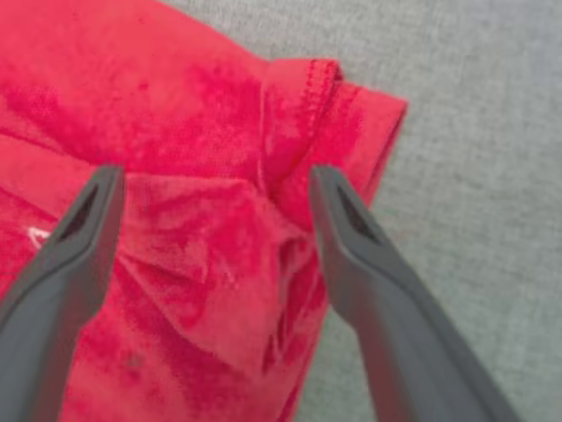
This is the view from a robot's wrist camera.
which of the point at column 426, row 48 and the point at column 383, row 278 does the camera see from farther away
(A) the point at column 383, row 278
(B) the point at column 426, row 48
(B)
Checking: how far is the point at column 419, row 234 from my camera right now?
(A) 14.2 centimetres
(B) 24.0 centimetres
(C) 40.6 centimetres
(A)
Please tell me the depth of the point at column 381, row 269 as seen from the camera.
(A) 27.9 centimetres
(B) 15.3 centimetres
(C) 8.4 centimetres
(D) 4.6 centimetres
(C)
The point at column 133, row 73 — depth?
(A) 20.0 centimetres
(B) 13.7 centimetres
(B)
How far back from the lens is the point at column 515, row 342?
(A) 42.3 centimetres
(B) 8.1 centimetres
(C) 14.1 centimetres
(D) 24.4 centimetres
(C)
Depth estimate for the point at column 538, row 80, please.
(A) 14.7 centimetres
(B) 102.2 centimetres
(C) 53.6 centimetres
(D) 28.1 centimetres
(A)
